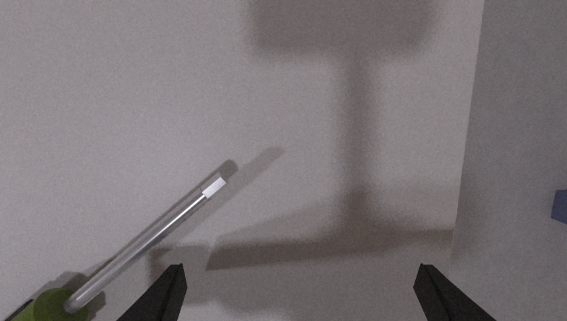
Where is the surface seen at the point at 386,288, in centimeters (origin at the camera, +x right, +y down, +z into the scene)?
(5.3, 6.5, 15.8)

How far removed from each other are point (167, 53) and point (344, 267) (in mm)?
126

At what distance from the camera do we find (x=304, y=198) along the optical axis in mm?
142

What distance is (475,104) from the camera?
36.74 inches

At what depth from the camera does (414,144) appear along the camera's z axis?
14.3 cm

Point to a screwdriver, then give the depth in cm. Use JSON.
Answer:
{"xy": [71, 306], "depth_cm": 12.3}

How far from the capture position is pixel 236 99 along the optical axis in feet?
0.425

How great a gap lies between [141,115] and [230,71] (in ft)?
0.133

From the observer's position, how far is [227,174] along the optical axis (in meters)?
0.136

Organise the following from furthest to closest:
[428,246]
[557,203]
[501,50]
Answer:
[557,203]
[501,50]
[428,246]

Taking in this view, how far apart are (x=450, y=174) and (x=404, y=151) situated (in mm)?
28

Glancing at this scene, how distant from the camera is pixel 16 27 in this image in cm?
11.5

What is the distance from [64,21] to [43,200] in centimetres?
7.2

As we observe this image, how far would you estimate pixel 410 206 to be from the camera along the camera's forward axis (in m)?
0.150

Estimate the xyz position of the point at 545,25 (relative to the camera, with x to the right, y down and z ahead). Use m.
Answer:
(0.772, -0.399, 0.909)

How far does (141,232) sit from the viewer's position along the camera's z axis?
0.136 m

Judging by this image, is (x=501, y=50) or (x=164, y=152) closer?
(x=164, y=152)

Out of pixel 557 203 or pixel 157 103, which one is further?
pixel 557 203
